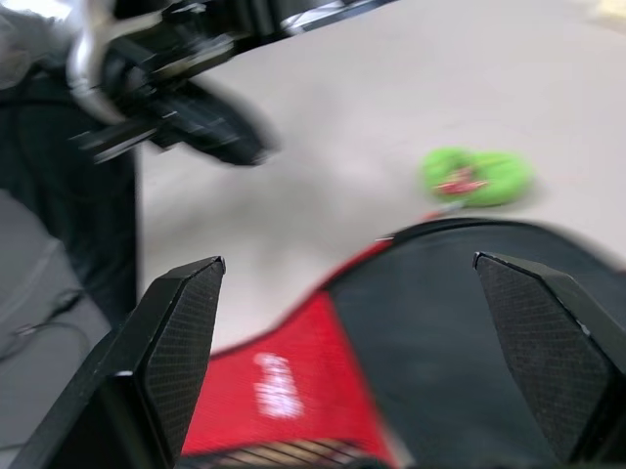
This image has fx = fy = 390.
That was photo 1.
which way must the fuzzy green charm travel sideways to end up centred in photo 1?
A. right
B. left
B. left
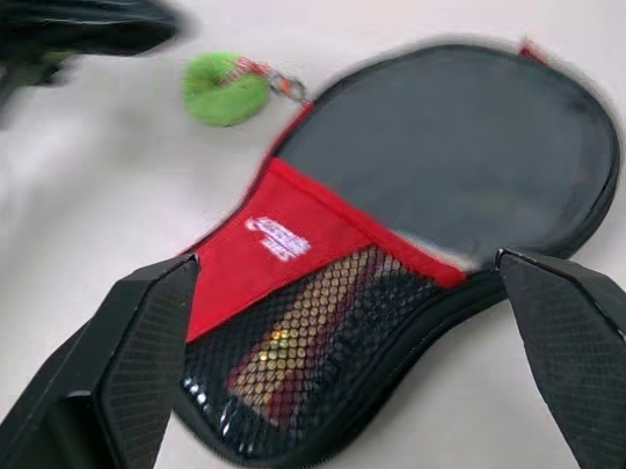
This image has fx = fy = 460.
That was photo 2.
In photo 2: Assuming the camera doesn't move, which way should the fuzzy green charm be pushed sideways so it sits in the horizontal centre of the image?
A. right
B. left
A. right
